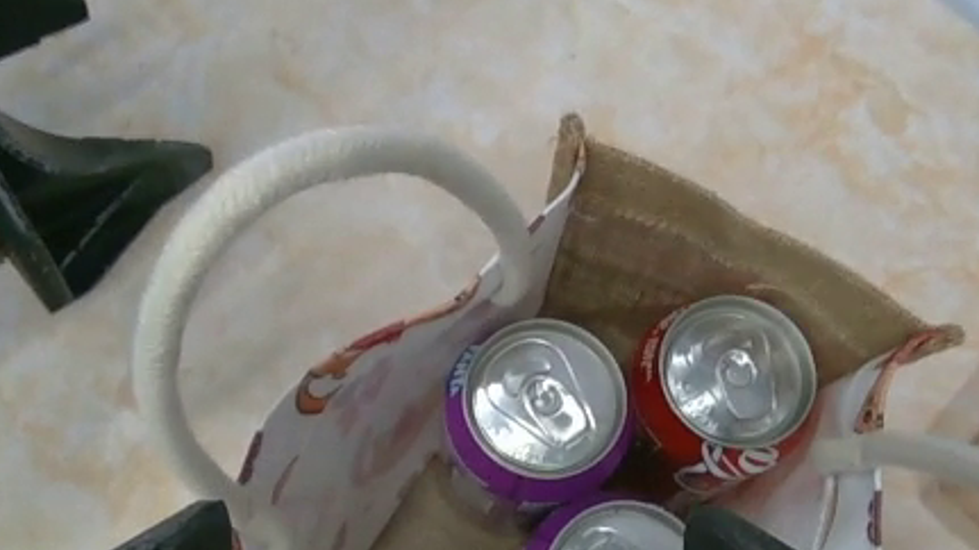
how far sideways is the purple can at (x=539, y=426) from the tool tip
I need it in mm. Answer: right: 23
Does reaching the red can at (x=725, y=382) mean moving the hand left or right? Answer: right
Along the direction of approach, how far does the red can at (x=725, y=382) lie ahead of the tips in mm? Answer: 112
